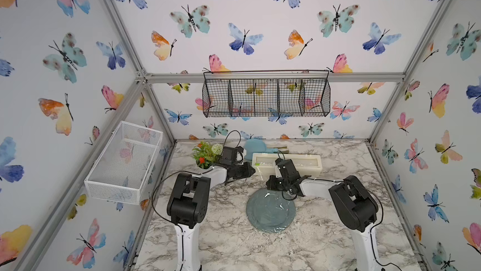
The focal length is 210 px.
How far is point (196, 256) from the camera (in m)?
0.658
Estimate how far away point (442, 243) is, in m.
0.791
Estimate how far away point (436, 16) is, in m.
0.764
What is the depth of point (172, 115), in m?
1.140
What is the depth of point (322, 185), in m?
0.661
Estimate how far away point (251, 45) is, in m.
0.874
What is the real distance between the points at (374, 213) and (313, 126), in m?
0.719
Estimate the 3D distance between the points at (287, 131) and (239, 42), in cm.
54.3
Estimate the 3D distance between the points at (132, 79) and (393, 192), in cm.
134.0
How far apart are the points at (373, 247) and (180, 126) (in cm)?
106.5
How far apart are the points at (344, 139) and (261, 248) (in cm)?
79.9
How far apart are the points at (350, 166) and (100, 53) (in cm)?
118.3
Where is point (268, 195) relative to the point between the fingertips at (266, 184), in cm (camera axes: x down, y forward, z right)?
4.8, -5.3, 0.8
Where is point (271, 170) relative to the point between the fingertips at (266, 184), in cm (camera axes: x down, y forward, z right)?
-6.8, -0.9, 2.3
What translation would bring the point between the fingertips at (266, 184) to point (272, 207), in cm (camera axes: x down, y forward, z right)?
9.6, -8.8, 2.7
